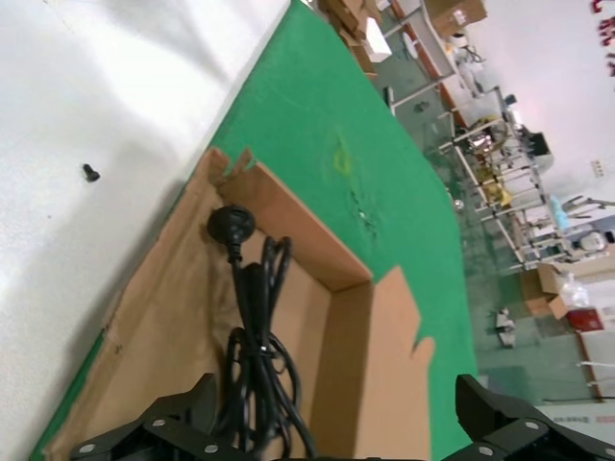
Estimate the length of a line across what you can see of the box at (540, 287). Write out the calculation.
Actual span: about 58.6 cm
Edges: (535, 269), (549, 314)
Span in pixels = sqrt((549 - 535)^2 + (314 - 269)^2) = 47 px
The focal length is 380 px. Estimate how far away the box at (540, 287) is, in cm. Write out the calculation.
Distance from the camera = focal length * actual span / span in pixels = 380 * 58.6 / 47 = 473.8 cm
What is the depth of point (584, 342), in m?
5.725
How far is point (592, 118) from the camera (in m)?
4.228
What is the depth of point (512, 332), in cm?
362.2
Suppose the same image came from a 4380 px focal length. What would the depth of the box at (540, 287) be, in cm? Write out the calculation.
Distance from the camera = focal length * actual span / span in pixels = 4380 * 58.6 / 47 = 5461.0 cm
